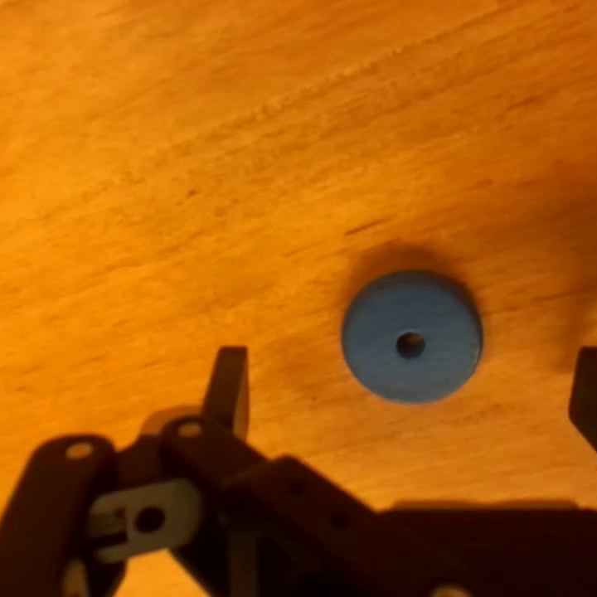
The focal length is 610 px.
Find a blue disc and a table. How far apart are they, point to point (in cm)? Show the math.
Blue disc: pixel (410, 378), depth ~ 16.7 cm
Table: pixel (21, 208), depth ~ 17.7 cm
Offset in the image plane ~ 12.1 cm
Depth offset = 17.7 - 16.7 = 1.0 cm
Total distance = sqrt(offset in the image plane**2 + depth offset**2) = sqrt(12.1**2 + 1.0**2) = 12.1 cm
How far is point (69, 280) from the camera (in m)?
0.183
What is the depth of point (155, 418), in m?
0.197
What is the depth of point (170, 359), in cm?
18.8
